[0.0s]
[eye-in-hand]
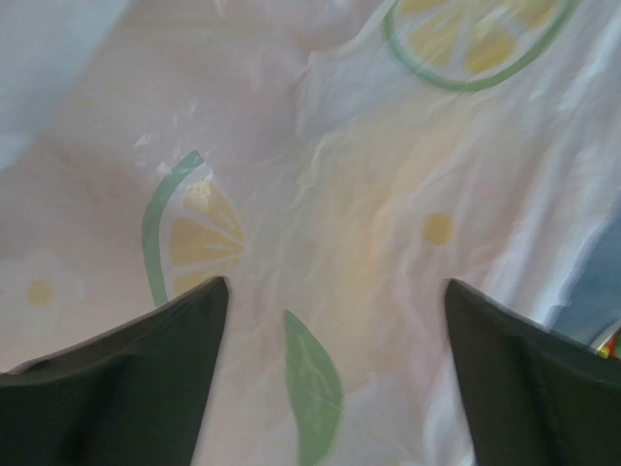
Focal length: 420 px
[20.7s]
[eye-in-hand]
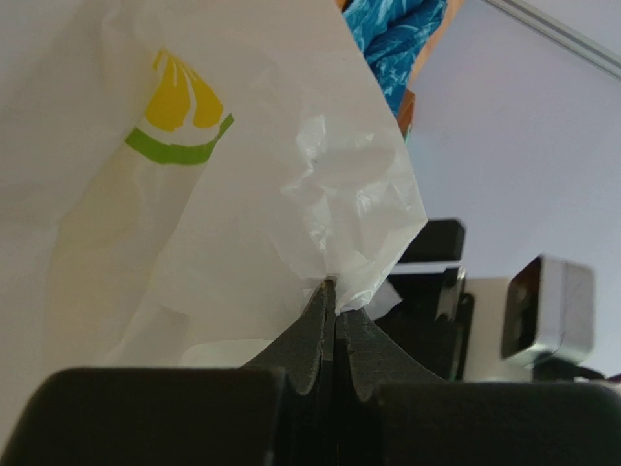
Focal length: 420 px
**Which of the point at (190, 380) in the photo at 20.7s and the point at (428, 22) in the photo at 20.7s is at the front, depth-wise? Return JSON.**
{"value": "point at (190, 380) in the photo at 20.7s"}

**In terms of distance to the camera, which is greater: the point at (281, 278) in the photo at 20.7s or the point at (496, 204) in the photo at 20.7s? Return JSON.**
{"value": "point at (496, 204) in the photo at 20.7s"}

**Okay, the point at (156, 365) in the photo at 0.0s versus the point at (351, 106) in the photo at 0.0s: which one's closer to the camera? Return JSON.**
{"value": "point at (156, 365) in the photo at 0.0s"}

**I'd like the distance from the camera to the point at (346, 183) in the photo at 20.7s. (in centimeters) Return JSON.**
{"value_cm": 13.8}

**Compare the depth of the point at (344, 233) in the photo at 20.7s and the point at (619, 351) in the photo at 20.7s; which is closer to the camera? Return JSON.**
{"value": "point at (344, 233) in the photo at 20.7s"}

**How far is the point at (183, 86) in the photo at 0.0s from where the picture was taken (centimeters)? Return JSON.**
{"value_cm": 20.0}

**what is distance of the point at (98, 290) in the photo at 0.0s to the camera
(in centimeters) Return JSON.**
{"value_cm": 22.3}

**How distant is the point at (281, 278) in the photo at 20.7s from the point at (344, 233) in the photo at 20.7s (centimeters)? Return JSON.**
{"value_cm": 2.5}

